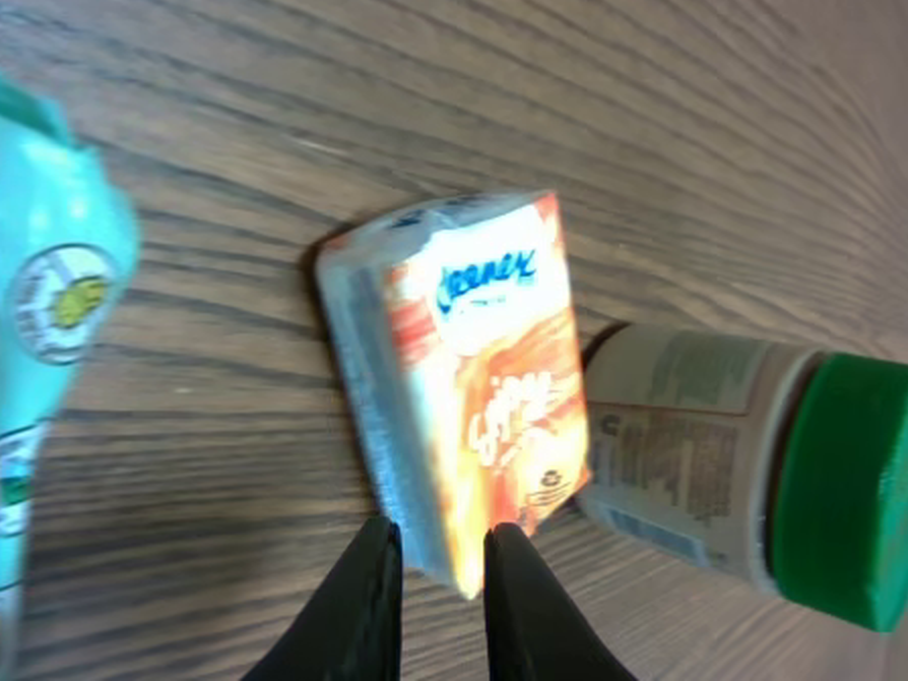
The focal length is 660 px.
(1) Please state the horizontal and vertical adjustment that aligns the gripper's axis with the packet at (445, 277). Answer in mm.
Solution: The gripper should go 1mm to the left and 28mm up.
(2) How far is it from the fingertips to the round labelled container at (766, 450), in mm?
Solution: I'd put it at 96mm.
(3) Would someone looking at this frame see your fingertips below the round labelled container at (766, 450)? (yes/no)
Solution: Yes.
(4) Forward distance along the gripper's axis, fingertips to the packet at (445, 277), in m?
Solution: Still 0.038m.
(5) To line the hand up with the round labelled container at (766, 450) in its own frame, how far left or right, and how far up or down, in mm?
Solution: You'd move 74mm to the right and 23mm down.
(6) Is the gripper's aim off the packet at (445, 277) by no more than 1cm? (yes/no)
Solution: No
